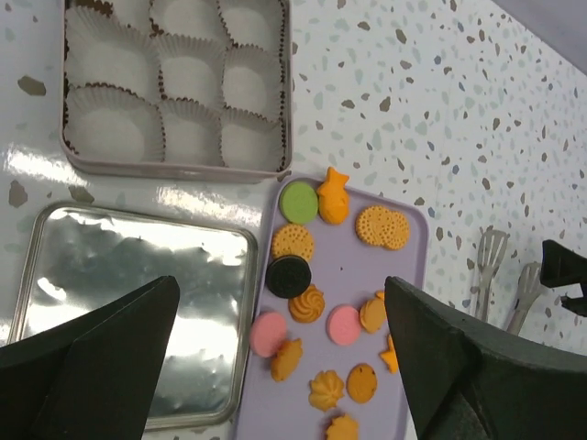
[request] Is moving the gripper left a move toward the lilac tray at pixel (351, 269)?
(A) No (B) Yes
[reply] (A)
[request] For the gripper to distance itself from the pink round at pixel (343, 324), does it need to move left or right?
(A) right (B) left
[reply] (B)
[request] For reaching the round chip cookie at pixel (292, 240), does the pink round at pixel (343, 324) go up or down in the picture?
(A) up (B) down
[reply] (A)
